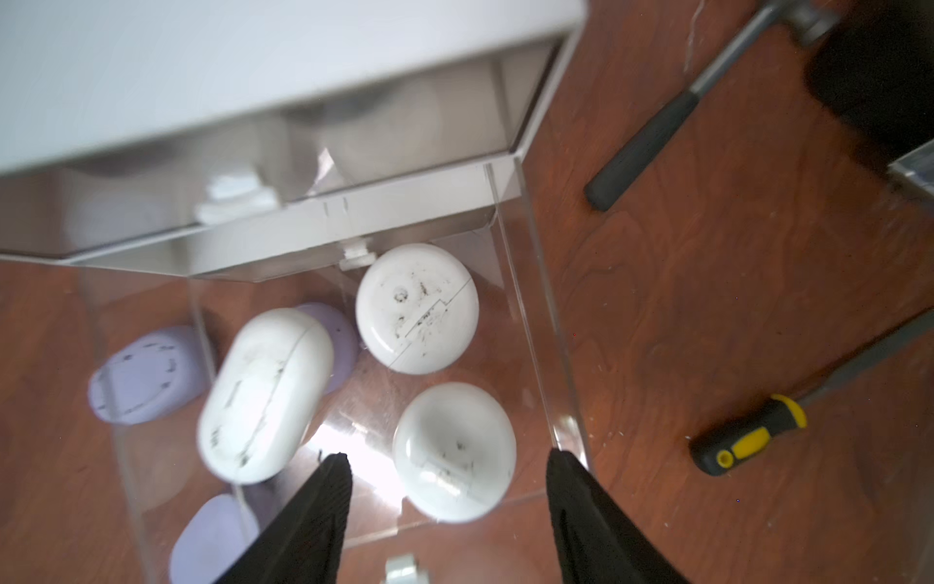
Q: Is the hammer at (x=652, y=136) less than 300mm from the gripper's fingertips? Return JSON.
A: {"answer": true}
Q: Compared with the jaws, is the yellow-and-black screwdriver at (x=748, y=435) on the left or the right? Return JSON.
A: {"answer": "right"}
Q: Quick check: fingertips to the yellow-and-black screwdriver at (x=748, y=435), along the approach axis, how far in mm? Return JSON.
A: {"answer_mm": 63}
